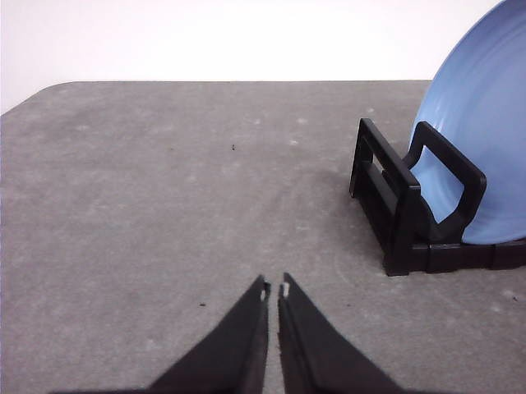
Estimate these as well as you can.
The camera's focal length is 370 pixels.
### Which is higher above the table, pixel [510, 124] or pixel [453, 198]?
pixel [510, 124]

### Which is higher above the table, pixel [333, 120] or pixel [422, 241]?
pixel [422, 241]

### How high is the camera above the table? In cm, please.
about 20.4 cm

